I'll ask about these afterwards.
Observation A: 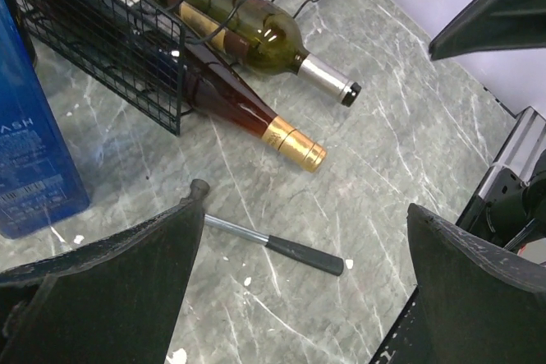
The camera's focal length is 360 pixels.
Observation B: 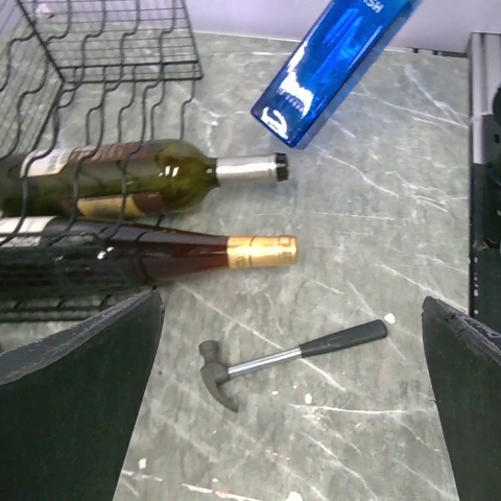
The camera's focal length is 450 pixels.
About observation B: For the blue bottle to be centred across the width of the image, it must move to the left.
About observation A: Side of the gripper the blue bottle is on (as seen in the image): left
